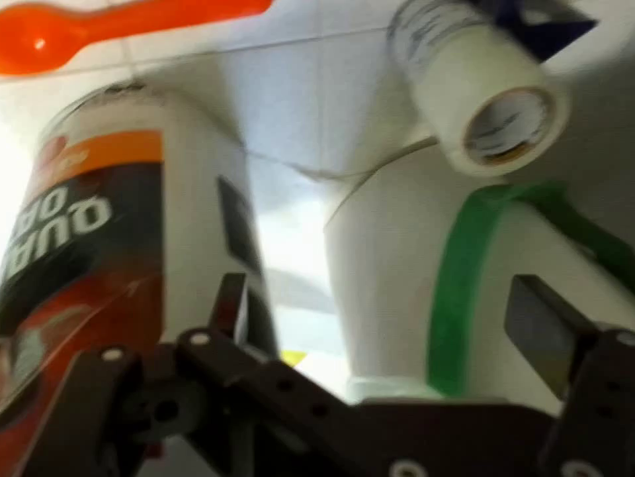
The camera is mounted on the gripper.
dist the counter @ 281,87 to the white bin @ 387,265:
0.130 meters.
camera range to the tape @ 509,126:
0.252 meters.
front-most of pixel 158,167, the counter @ 281,87:
Pixel 158,167.
larger camera distance pixel 296,189 or the white bin @ 387,265:
Pixel 296,189.
closest to lens, pixel 6,300 or pixel 186,417:
Pixel 186,417.
sensor-to-pixel 628,65 distance:
0.363 meters.
pixel 118,285 camera range:
0.169 meters.
real distance the tape @ 509,126 to pixel 186,417:
0.213 meters.
